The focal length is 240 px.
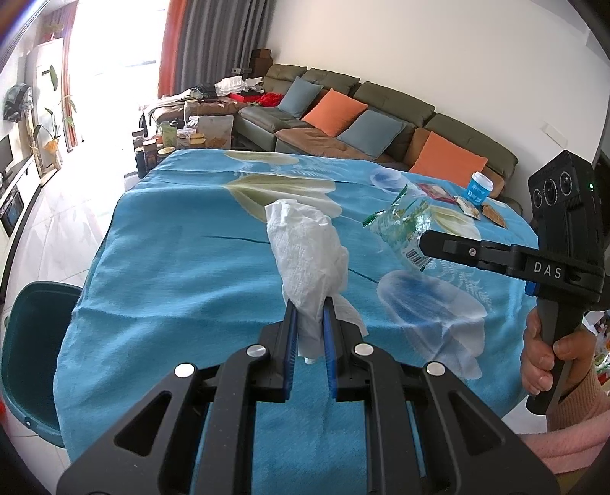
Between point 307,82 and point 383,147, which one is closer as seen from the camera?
point 383,147

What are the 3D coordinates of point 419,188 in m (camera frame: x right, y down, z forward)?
(0.207, -0.107, 0.381)

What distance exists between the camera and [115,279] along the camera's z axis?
139mm

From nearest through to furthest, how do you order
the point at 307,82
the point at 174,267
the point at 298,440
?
the point at 298,440, the point at 174,267, the point at 307,82

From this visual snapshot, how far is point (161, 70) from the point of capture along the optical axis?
1.84 meters

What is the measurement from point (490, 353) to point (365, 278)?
0.15 metres

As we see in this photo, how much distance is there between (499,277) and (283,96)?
7.554 feet

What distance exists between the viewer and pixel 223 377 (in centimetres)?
6.3

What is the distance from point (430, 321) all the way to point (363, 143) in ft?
4.71

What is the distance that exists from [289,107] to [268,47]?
162.1 cm

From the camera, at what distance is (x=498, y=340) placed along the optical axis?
16.6 centimetres

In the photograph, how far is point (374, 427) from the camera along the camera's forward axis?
4.7 centimetres

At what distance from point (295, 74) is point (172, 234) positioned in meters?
2.43

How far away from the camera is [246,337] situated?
0.455 feet

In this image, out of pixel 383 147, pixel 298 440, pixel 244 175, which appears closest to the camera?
pixel 298 440

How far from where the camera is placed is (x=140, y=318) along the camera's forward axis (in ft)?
0.41

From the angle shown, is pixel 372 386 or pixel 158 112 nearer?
pixel 372 386

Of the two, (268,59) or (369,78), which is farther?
(268,59)

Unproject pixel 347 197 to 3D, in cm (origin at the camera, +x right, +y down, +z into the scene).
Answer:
(5.4, -6.4, 29.2)

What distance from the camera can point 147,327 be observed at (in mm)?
120

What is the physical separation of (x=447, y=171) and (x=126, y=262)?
1331 mm

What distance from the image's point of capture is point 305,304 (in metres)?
0.11

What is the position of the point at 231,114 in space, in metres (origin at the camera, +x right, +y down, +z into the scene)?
(-0.668, -1.196, 1.791)
